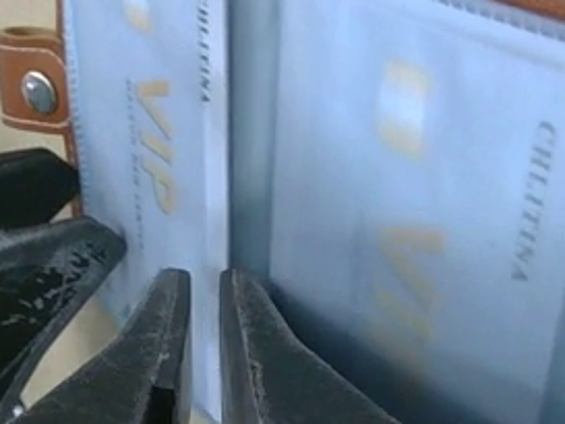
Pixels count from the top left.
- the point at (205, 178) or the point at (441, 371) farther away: point at (205, 178)
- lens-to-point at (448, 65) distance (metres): 0.11
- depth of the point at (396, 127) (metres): 0.11
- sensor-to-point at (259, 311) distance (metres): 0.12
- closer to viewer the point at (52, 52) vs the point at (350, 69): point at (350, 69)
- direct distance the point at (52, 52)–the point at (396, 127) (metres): 0.10
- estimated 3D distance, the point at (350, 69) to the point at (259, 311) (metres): 0.03
